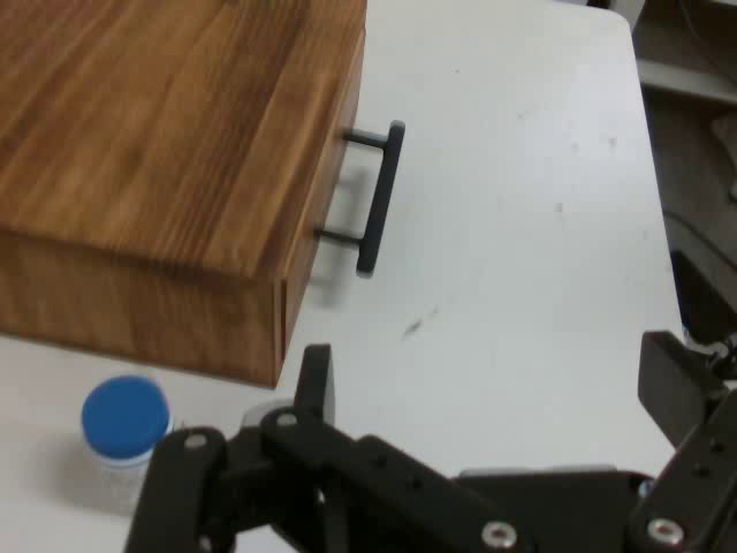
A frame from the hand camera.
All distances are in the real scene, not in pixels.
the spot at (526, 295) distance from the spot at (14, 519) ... 17.0 inches
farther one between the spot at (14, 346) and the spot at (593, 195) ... the spot at (593, 195)
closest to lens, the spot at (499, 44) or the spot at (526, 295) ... the spot at (526, 295)
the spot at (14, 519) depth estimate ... 17.8 inches
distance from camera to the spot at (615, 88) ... 33.5 inches
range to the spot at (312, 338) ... 22.4 inches
